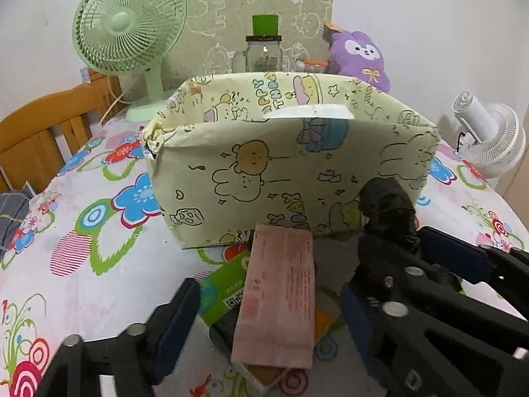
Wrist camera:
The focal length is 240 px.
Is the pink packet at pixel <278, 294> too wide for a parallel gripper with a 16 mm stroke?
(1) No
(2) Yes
2
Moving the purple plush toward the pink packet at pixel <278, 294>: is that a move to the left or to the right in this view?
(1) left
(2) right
1
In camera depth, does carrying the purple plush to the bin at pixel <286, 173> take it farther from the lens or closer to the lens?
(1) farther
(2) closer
2
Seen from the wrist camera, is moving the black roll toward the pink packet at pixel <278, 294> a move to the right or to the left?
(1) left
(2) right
1
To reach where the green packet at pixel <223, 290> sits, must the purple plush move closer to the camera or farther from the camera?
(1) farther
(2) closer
2
